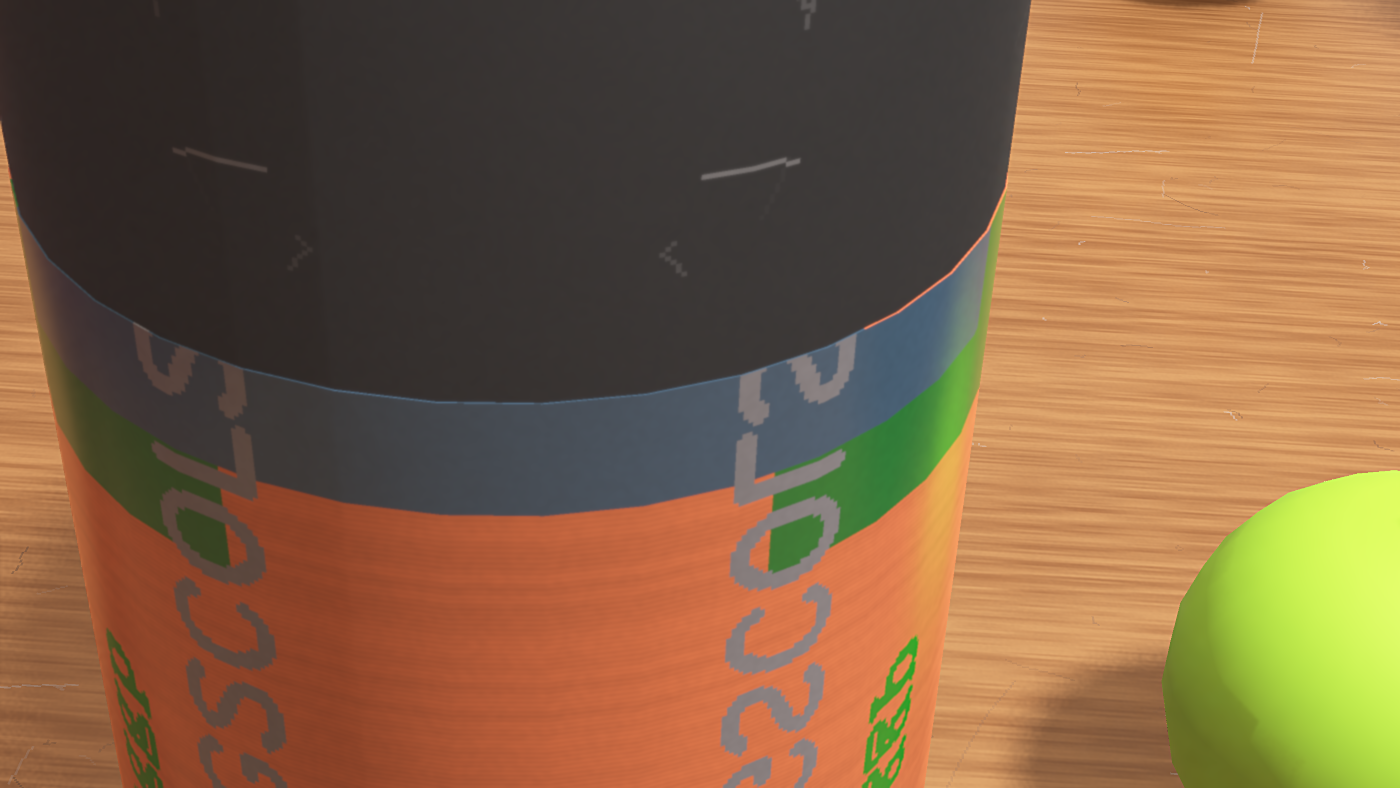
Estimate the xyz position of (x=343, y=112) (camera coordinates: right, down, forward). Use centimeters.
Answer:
(-2.1, -1.6, 11.9)

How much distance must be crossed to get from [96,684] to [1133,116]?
0.276m

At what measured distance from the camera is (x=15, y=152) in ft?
0.465

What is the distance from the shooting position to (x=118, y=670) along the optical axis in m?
0.166

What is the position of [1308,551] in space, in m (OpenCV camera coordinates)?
(0.079, 0.021, 0.271)

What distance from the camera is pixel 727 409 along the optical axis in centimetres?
13.5

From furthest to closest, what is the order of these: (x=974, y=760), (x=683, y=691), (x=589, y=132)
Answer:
(x=974, y=760)
(x=683, y=691)
(x=589, y=132)

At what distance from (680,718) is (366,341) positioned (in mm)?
39

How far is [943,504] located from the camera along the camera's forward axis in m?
0.162

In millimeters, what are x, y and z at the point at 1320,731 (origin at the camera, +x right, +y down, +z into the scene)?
(78, 42, 259)

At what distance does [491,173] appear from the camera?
0.121 metres

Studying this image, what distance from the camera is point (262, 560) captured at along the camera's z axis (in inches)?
5.60

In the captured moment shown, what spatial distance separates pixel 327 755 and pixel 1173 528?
0.774 ft

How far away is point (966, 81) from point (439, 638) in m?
0.052

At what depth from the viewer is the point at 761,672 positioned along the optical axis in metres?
0.152

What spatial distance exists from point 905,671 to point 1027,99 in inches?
13.34

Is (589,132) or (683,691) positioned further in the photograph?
(683,691)

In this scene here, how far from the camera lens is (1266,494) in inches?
14.53

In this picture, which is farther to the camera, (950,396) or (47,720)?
(47,720)

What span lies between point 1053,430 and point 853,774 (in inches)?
8.77

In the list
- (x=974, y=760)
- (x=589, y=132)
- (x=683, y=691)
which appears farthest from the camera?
(x=974, y=760)

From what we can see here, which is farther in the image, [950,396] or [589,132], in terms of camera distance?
[950,396]

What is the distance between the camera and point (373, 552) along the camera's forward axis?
0.139m
